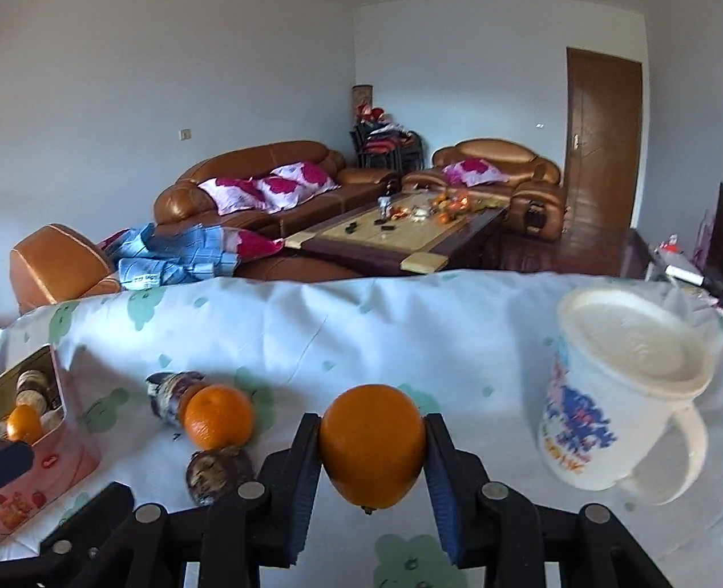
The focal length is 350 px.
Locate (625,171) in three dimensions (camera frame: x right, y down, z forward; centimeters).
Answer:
(287.8, -146.4, 290.9)

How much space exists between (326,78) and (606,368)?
14.124 ft

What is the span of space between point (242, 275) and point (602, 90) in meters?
3.973

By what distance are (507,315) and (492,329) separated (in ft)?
0.055

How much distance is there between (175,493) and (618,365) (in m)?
0.256

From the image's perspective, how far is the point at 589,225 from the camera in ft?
11.329

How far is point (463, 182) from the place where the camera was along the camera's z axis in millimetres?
3064

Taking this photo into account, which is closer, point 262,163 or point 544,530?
point 544,530

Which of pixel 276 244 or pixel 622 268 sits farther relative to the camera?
pixel 622 268

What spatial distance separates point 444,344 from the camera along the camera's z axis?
0.242m

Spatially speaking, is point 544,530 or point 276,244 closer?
point 544,530

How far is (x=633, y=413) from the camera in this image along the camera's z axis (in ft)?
0.388

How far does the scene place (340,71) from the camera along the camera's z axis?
3706mm

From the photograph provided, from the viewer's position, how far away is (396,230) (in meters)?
1.638

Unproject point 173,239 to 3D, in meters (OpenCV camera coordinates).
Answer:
(-0.817, -0.255, 1.365)

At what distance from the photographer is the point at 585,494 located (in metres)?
0.154

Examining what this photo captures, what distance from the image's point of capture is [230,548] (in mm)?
50
